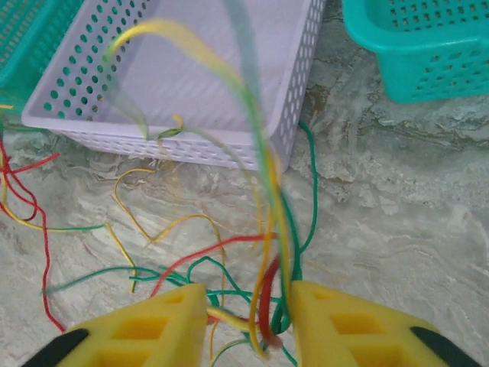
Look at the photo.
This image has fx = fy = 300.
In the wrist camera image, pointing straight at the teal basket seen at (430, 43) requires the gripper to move up.
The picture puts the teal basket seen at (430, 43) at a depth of 15 centimetres.
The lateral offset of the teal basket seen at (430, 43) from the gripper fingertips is 10 centimetres to the right.
